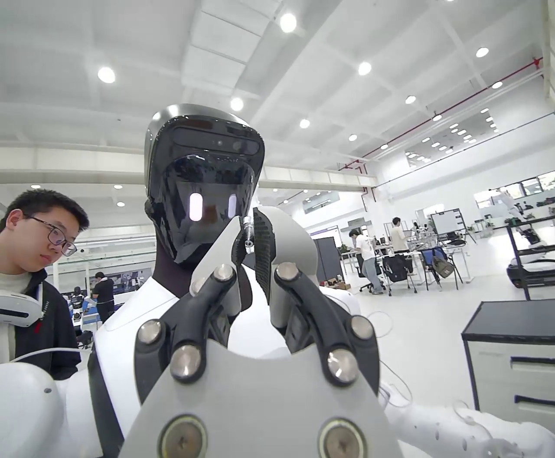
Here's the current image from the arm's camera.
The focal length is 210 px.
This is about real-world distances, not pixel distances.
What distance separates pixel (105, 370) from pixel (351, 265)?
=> Looks like 572.3 cm.
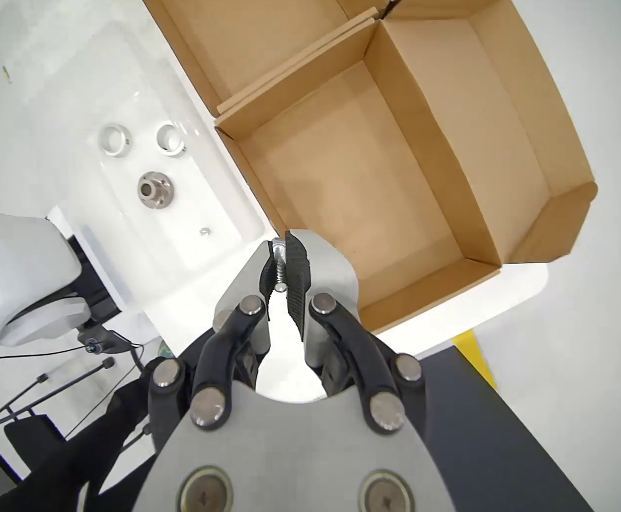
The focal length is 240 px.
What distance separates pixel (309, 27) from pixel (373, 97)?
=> Looks like 12.5 cm.
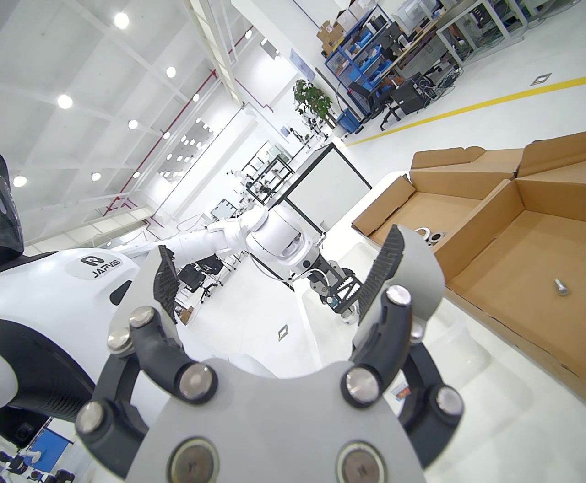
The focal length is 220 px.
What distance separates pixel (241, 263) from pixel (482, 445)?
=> Looks like 487.1 cm.
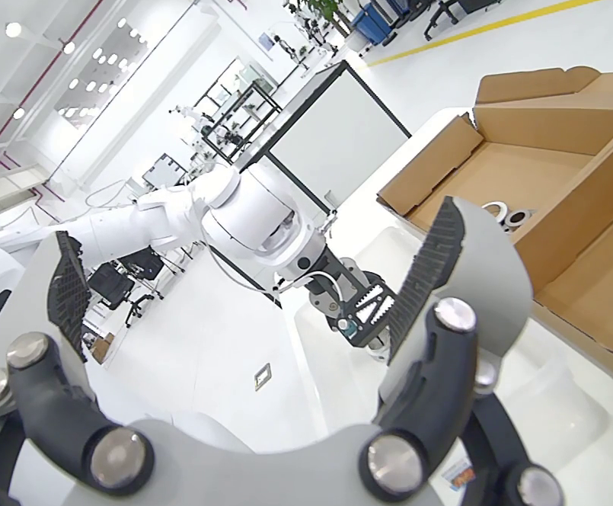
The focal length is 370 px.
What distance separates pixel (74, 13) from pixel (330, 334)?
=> Looks like 635.5 cm.
